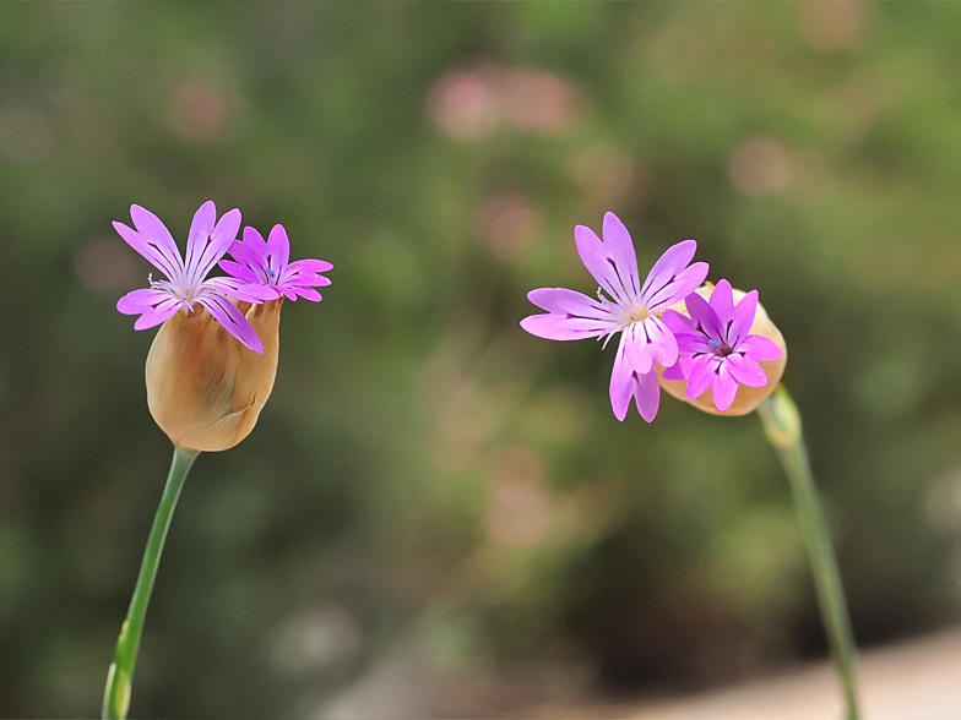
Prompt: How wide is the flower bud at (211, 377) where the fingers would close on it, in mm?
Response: 10 mm

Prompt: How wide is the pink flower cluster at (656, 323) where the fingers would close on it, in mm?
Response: 20 mm

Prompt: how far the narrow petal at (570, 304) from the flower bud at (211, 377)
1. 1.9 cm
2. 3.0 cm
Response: 2.

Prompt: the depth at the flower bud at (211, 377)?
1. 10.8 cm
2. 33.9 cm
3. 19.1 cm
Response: 1.

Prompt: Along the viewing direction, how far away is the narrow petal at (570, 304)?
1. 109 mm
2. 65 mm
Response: 1.

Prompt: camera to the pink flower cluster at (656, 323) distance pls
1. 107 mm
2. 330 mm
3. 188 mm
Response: 1.

